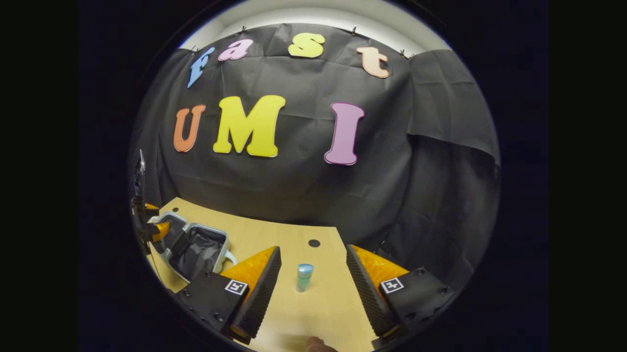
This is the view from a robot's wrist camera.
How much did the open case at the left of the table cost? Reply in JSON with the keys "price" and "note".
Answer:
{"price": null, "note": "The photo doesn't show what the case cost, so I can't tell."}
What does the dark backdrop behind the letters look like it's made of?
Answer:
Black fabric
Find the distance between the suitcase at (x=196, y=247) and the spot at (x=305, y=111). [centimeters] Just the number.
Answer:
80.3
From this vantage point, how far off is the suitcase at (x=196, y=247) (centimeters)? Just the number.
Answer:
47.7
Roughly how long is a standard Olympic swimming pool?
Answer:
50 metres
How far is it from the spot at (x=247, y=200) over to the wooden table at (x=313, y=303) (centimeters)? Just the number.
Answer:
62.7
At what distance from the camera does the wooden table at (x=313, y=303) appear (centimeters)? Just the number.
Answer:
38.2
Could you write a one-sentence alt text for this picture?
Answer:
Fisheye view of a gripper's open jaws over a tabletop, with colorful letters hung on a dark backdrop behind it.
